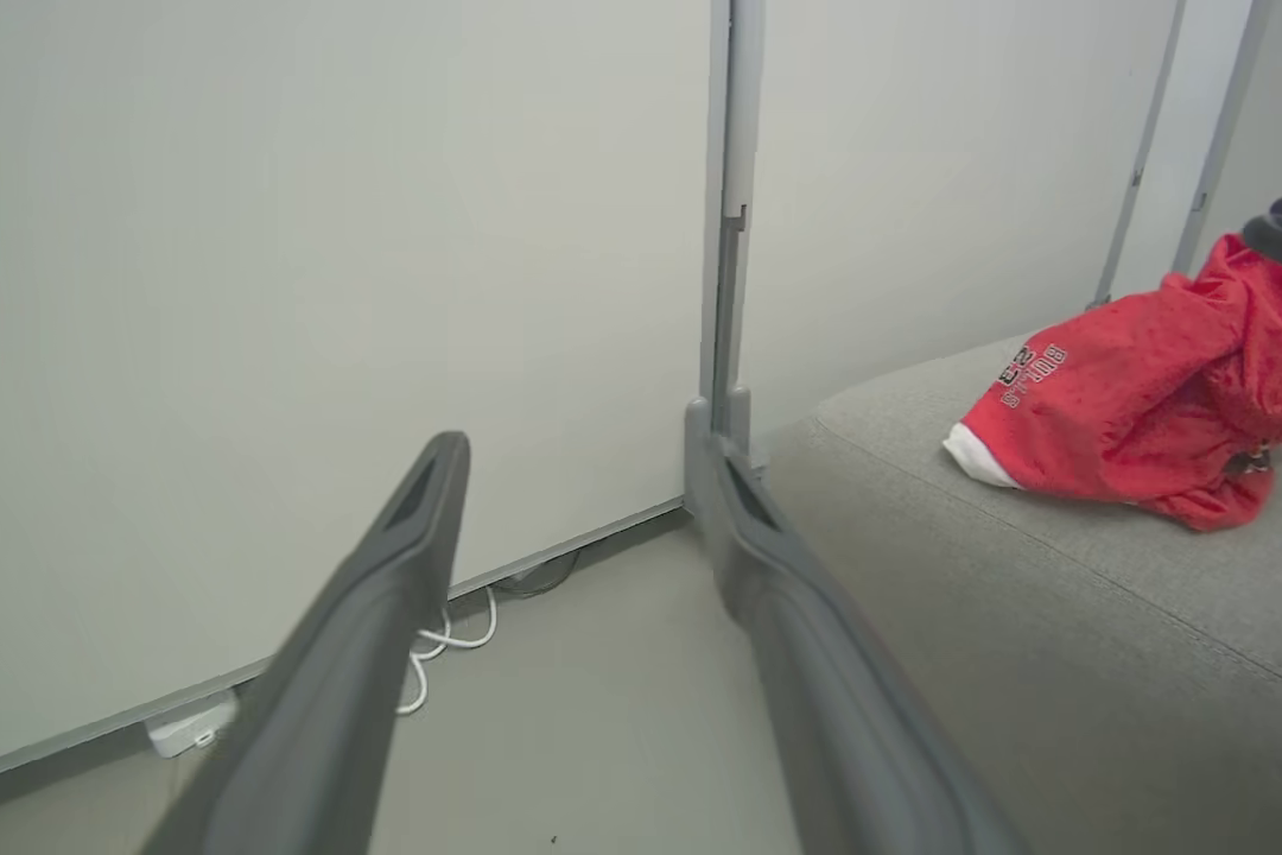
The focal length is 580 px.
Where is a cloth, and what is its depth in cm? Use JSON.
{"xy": [1140, 405], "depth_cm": 35.5}
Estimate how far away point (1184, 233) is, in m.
1.18
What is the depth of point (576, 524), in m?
0.82
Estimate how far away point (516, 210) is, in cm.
61.7
